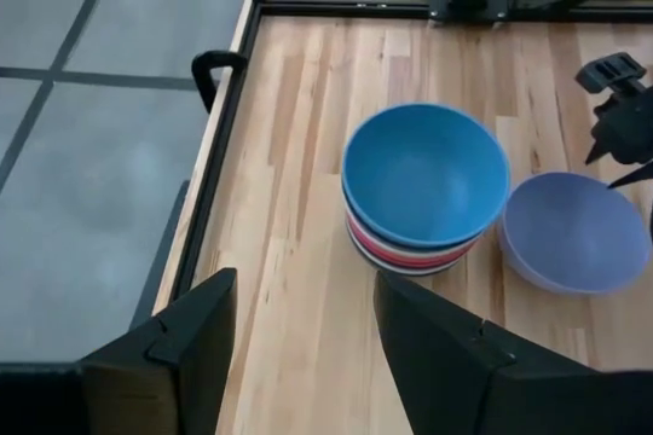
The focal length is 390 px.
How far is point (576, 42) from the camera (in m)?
0.64
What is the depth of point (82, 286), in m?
1.53
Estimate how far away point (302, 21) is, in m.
0.74
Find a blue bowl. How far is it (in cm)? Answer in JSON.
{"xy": [426, 175], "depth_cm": 42.6}
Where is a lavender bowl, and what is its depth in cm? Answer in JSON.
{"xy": [571, 231], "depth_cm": 48.9}
